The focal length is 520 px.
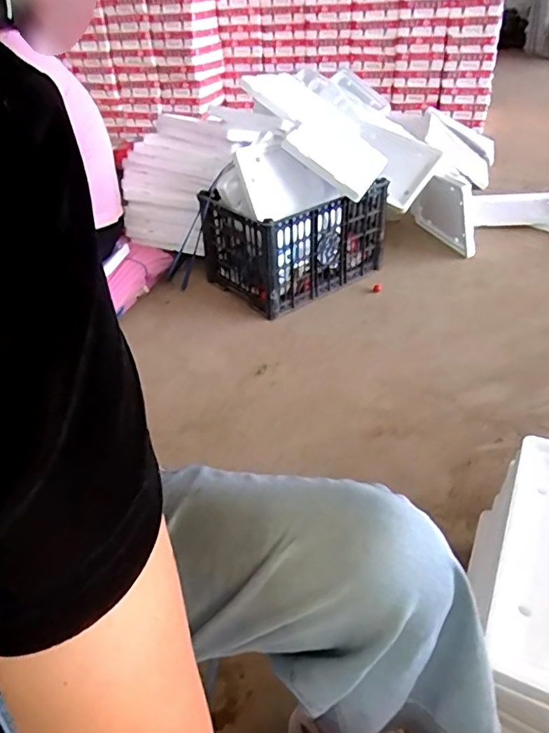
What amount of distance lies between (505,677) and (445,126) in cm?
238.3

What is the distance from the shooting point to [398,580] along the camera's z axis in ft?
1.133

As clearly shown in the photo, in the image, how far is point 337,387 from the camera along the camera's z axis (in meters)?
1.250

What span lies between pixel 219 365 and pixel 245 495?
0.979 meters

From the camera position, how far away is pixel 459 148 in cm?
232.1

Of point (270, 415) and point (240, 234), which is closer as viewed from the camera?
point (270, 415)

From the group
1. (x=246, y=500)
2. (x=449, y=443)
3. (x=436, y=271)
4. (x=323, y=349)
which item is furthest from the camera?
(x=436, y=271)

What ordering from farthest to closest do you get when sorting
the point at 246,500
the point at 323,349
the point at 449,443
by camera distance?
the point at 323,349
the point at 449,443
the point at 246,500

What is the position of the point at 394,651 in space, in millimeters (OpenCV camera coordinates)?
(90, 214, 394)

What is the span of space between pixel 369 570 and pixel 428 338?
1102 millimetres

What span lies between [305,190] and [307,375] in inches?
21.44

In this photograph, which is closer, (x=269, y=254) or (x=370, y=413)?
(x=370, y=413)

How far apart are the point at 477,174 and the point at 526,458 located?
188.4 centimetres

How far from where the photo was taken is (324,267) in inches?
61.98

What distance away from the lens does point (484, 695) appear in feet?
1.418

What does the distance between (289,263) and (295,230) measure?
0.094 metres

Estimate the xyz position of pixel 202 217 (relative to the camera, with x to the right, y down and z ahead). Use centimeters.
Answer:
(-21.7, -45.1, 158.6)

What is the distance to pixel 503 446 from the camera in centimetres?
109.7

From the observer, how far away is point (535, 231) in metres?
1.864

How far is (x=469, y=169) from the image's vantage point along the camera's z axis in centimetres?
228.6

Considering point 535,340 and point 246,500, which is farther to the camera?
point 535,340

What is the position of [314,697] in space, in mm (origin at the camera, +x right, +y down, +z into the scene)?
(32, 264, 418)

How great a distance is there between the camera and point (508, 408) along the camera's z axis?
1.137 m
